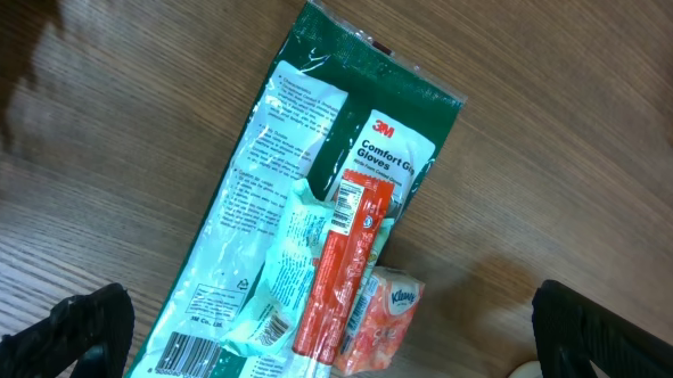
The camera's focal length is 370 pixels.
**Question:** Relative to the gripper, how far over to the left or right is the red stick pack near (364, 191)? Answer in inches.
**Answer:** Right 0.6 in

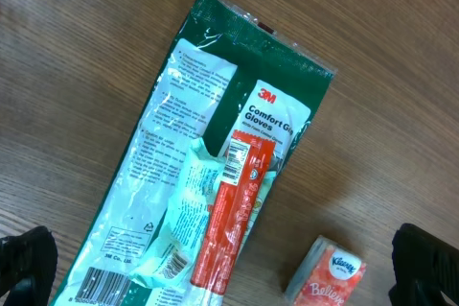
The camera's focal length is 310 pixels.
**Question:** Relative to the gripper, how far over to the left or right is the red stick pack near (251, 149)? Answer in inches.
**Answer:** Right 0.6 in

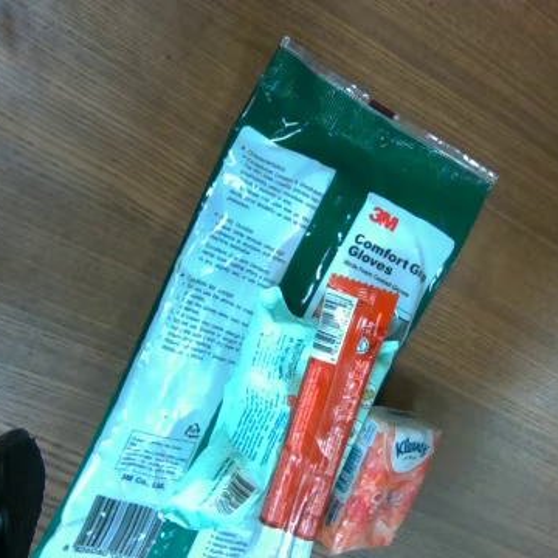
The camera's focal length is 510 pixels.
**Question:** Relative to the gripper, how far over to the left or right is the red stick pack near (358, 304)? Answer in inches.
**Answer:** Right 0.6 in

